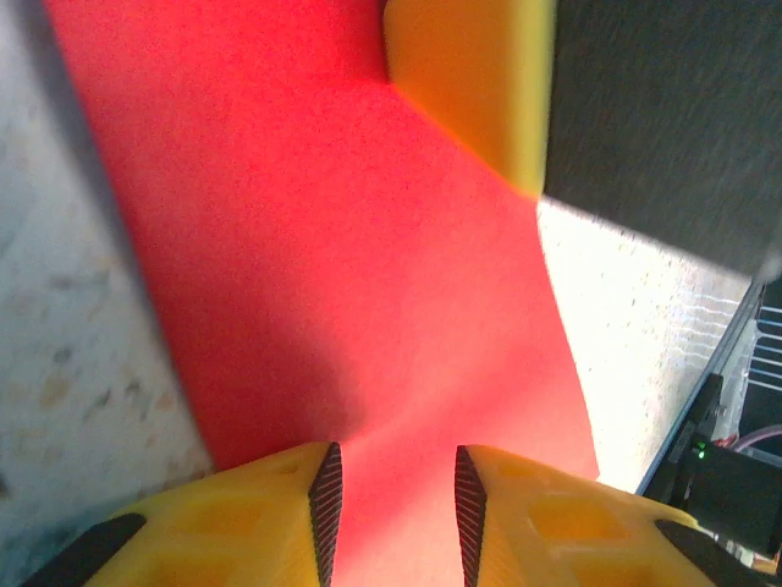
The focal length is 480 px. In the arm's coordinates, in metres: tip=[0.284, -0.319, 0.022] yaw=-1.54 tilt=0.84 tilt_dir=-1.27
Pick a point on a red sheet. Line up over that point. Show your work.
Red sheet: at (346, 275)
Going straight down, the gripper lands at: (360, 446)
Gap right in the image ~ -0.003 m
Gap up in the image ~ 0.038 m
Image right, in the arm's axes = (cos(yaw), sin(yaw)) = (cos(-1.54), sin(-1.54)) = (0.031, -1.000)
Image up, in the arm's axes = (-sin(yaw), cos(yaw)) = (1.000, 0.031)
Move = gap right * image right + gap up * image up = -0.003 * (0.031, -1.000) + 0.038 * (1.000, 0.031) = (0.038, 0.004) m
Goal = tip + move = (0.284, -0.319) + (0.038, 0.004) = (0.322, -0.315) m
Length of the move = sqrt(0.038**2 + 0.004**2) = 0.038 m
Lined up before the move (within 0.02 m)? 0.038 >= 0.02, so no
